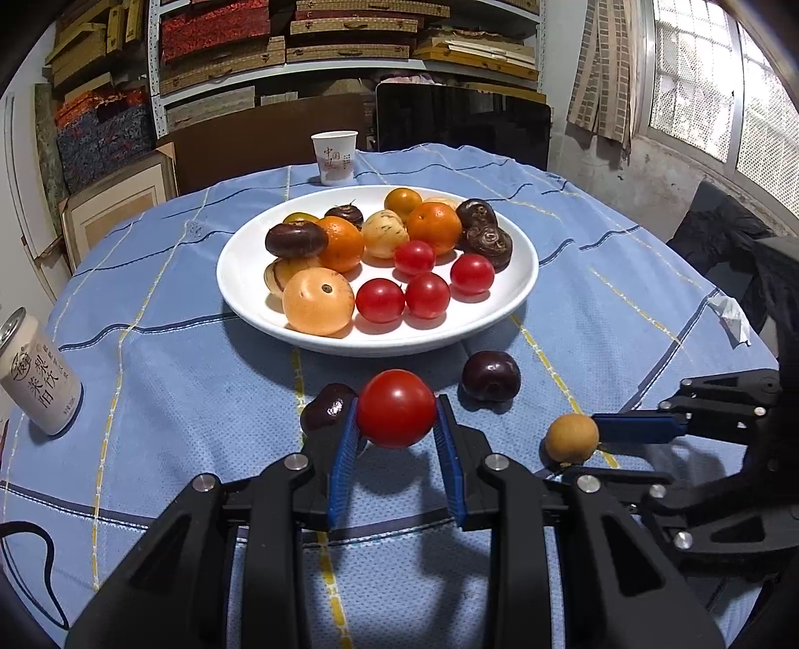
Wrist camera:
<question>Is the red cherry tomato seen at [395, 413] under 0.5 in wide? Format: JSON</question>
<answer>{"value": false}</answer>
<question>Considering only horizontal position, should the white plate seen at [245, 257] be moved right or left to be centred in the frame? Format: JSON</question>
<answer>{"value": "right"}</answer>
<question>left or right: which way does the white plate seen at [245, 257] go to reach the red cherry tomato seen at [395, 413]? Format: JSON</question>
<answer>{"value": "right"}</answer>
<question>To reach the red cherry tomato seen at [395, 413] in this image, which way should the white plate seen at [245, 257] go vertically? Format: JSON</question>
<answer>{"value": "down"}</answer>
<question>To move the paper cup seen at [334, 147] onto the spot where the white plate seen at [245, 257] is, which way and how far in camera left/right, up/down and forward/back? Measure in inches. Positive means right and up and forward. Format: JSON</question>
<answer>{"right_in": -1.4, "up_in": -8.3, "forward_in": -6.4}</answer>
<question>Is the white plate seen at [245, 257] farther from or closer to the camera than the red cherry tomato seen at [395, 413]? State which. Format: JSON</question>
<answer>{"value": "farther"}</answer>
